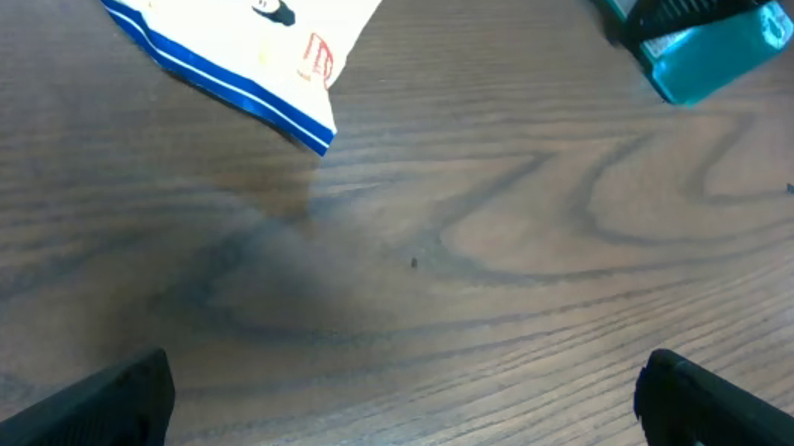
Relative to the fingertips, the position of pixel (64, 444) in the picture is lower.
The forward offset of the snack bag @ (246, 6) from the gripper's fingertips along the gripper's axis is 13 cm.
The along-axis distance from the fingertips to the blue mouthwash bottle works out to 25 cm.
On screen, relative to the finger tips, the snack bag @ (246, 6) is higher.
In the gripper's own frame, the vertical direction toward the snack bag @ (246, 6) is up.
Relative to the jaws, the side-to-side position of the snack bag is 6 cm to the left.
